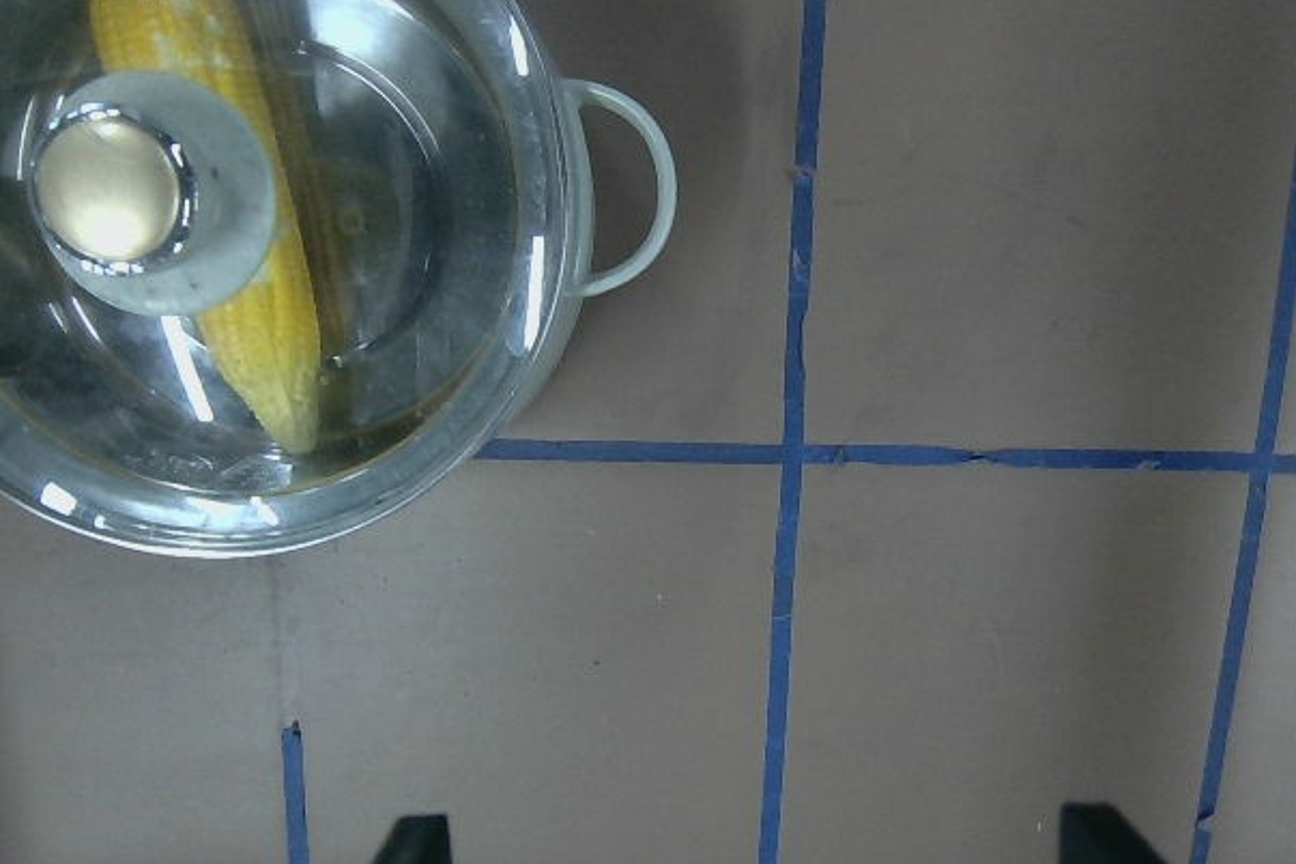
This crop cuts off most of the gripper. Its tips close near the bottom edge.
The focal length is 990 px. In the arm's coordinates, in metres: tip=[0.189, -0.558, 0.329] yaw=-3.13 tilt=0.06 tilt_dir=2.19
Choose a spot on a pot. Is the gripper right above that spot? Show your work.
Pot: pixel (233, 405)
Spot straight below the gripper: (677, 495)
Error right in the picture ≈ -0.175 m
Error up in the picture ≈ 0.053 m
Picture right, in the arm's axes = (cos(yaw), sin(yaw)) = (cos(-3.13), sin(-3.13)) = (-1.000, -0.012)
Picture up, in the arm's axes = (-sin(yaw), cos(yaw)) = (0.012, -1.000)
Move = error right * picture right + error up * picture up = -0.175 * (-1.000, -0.012) + 0.053 * (0.012, -1.000) = (0.176, -0.051) m
Goal = tip + move = (0.189, -0.558) + (0.176, -0.051) = (0.365, -0.609) m
Length of the move = sqrt(0.176^2 + (-0.051)^2) = 0.183 m
Lined up (within 0.02 m)? 0.183 >= 0.02, so no
